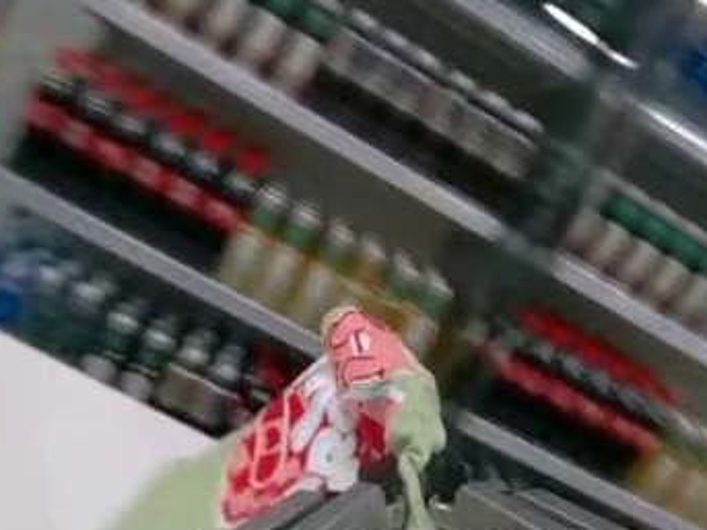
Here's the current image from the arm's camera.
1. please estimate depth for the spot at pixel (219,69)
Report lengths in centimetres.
About 119.8cm
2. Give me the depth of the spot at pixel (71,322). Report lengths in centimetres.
About 124.9cm
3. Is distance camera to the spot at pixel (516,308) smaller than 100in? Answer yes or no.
Yes
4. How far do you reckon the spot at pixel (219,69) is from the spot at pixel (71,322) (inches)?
About 20.9in
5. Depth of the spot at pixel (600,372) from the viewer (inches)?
About 54.2in
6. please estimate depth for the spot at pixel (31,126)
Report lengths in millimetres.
About 1209mm
